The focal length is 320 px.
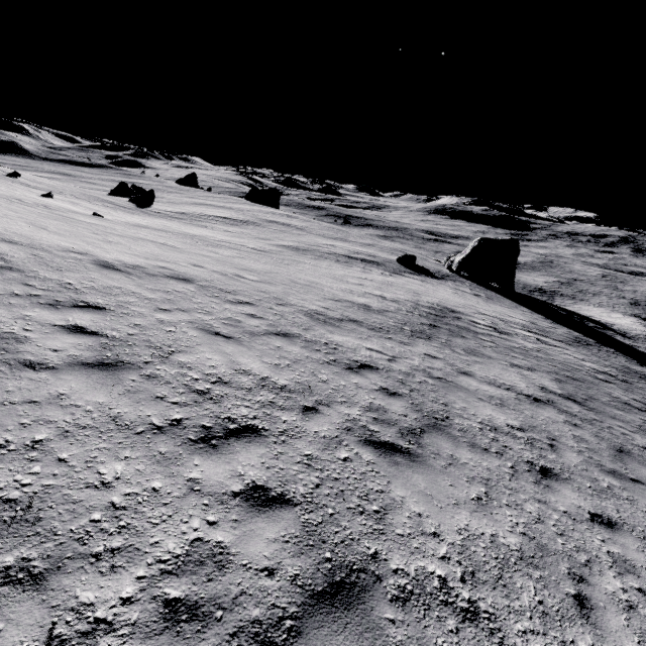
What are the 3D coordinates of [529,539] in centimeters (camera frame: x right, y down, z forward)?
(289, 303, 452)

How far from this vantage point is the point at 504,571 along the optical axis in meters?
3.87

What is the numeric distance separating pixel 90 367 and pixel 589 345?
3031 cm

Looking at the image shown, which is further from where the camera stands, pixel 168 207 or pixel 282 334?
pixel 168 207

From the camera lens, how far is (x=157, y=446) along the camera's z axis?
12.1 feet

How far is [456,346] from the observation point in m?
12.8

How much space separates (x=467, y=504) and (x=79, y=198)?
37.2 m

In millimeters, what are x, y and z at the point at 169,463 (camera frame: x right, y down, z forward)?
(-1693, 1549, 3553)

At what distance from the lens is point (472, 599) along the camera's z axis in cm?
341

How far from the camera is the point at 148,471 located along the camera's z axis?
3381 mm

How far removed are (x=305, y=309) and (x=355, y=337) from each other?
7.39 ft

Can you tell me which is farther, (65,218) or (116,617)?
(65,218)

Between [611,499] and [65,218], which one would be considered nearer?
[611,499]

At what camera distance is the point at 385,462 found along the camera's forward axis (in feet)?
16.2

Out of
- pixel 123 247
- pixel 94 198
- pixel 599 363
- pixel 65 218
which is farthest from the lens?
pixel 94 198

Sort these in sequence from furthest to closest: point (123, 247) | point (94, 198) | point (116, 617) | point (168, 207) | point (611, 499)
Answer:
point (168, 207) > point (94, 198) > point (123, 247) > point (611, 499) > point (116, 617)

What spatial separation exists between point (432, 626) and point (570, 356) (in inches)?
763

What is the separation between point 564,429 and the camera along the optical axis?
8.48 m

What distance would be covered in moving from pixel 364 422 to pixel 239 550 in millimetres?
3203

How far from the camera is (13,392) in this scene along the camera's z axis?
3.63 meters

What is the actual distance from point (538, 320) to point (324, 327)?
1022 inches

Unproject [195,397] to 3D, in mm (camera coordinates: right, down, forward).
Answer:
(-1868, 1086, 4727)

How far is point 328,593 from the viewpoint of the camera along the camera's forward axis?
2.95 meters
